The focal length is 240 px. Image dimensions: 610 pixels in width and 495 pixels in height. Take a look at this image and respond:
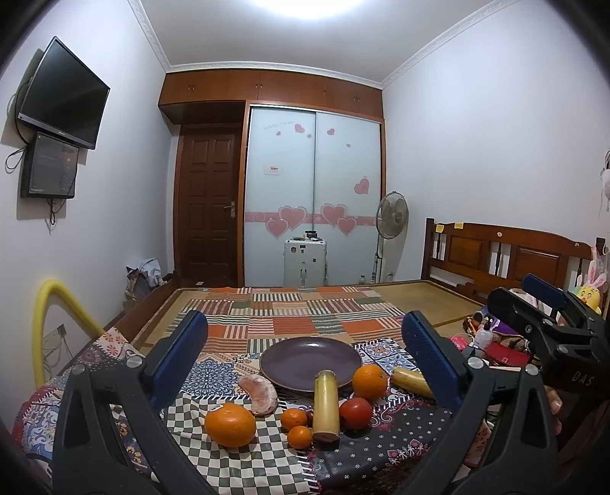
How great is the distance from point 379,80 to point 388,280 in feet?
7.802

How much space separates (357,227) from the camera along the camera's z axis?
247.8 centimetres

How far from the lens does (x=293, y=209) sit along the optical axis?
2.340 metres

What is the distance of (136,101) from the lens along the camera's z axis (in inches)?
53.85

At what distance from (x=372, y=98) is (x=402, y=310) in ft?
7.978

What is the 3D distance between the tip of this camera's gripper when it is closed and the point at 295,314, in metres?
1.046

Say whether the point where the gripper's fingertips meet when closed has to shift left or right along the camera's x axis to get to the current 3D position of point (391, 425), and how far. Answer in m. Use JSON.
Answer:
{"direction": "right", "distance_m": 0.126}

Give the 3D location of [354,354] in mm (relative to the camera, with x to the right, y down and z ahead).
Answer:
(99, 222, 434)

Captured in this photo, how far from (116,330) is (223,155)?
2571mm

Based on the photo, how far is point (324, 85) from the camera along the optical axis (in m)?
2.194

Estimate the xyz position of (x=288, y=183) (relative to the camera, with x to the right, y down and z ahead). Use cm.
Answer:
(-18.0, -62.0, 230.0)

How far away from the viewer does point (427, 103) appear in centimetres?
161.2

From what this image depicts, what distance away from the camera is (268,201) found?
2.287m

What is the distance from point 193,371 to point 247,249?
1.967 metres

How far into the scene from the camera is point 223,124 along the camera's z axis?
2.617 metres

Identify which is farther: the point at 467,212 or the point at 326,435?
the point at 467,212

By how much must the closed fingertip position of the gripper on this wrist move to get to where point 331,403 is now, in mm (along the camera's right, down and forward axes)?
(36, 182, 136)

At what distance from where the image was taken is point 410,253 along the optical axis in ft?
6.823

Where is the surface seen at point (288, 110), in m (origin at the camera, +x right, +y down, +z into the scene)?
(-0.191, -1.437, 2.201)

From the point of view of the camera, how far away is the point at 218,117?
240.5cm

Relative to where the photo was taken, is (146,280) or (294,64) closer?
(146,280)

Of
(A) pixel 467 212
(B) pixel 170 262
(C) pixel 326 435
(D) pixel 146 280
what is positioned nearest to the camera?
(C) pixel 326 435

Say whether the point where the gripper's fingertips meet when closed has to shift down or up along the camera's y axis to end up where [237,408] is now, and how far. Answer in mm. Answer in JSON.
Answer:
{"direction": "down", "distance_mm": 175}

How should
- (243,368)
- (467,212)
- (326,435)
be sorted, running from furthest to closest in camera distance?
1. (467,212)
2. (243,368)
3. (326,435)

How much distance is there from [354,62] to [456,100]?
1.245 m

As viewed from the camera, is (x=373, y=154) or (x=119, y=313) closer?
(x=119, y=313)

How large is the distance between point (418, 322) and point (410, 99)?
251.7cm
